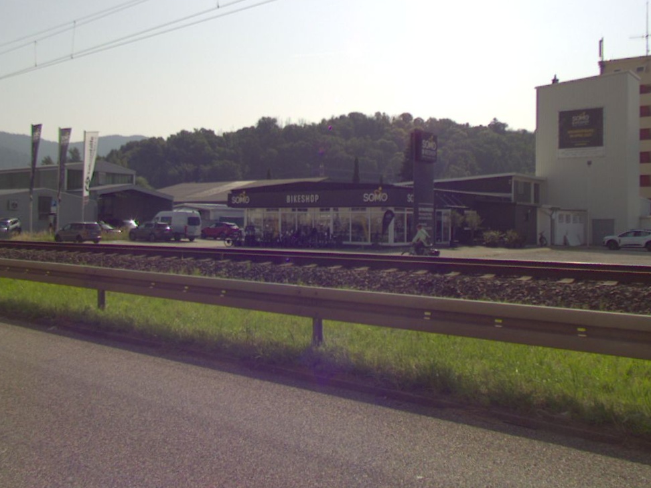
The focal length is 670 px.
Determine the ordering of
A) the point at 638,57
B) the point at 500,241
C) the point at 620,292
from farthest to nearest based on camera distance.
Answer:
the point at 638,57, the point at 500,241, the point at 620,292

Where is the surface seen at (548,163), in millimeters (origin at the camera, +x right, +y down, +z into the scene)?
(20325, -7150, 61500)

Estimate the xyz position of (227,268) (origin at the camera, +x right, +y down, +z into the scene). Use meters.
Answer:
(-2.02, 0.47, 13.72)

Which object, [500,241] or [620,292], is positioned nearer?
[620,292]

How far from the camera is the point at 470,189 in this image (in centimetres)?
5885

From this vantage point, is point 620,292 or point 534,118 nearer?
point 620,292

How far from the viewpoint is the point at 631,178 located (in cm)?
5834

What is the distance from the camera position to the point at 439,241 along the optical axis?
1026 inches

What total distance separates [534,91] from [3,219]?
52.7 metres

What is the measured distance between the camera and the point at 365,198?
42.3 metres

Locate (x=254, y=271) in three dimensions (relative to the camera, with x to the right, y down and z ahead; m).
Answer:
(-1.41, 0.52, 13.29)

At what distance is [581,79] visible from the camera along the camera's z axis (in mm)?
59484

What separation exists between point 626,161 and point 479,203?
52.1ft

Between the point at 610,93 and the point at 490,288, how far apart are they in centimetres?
5454

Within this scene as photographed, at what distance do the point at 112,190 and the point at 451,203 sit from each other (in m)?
43.9

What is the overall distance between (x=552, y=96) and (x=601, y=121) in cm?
478

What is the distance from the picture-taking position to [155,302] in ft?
32.8

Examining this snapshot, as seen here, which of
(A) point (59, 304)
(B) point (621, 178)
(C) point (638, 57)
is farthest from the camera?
(C) point (638, 57)

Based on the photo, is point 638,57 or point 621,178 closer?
point 621,178

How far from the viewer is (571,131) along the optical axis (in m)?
60.2

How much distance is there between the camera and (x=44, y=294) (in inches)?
440

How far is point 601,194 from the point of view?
58922 millimetres

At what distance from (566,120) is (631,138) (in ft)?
17.9
